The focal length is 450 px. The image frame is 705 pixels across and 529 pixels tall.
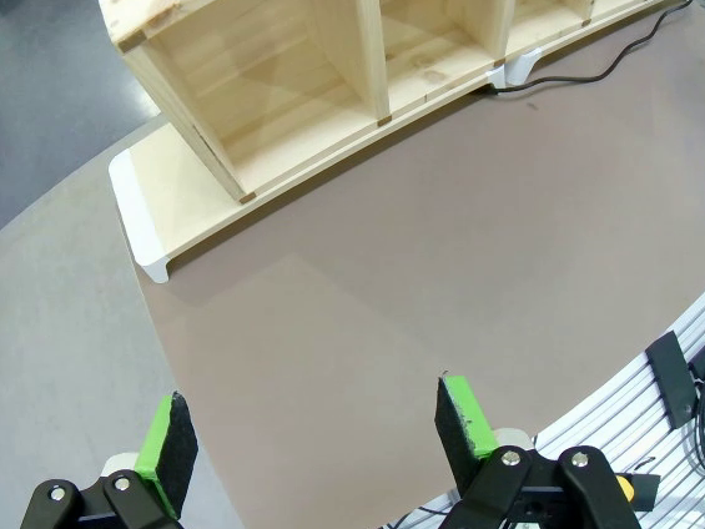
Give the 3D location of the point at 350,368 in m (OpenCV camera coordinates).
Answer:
(-0.002, 0.120, 0.513)

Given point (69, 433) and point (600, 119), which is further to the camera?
point (69, 433)

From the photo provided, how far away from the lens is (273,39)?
0.551 metres

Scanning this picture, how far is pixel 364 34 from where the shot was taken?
40.2cm

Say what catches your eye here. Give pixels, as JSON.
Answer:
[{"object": "cable", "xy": [587, 80]}]

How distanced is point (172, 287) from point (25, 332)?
3.923ft

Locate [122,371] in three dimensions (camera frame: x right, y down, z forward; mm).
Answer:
(-692, 325, 1221)

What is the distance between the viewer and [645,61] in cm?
59.5

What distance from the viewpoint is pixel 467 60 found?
53.9 cm

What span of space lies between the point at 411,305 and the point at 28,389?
143.4 centimetres

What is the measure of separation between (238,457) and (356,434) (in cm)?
14.4

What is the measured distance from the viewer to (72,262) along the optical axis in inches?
53.38

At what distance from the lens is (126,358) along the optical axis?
1.232 meters

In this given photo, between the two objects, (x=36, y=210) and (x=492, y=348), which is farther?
(x=36, y=210)

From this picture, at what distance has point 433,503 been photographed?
55.4cm

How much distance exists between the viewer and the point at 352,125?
529 millimetres

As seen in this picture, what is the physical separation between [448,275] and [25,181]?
1.961 meters

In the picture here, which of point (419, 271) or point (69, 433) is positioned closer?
point (419, 271)
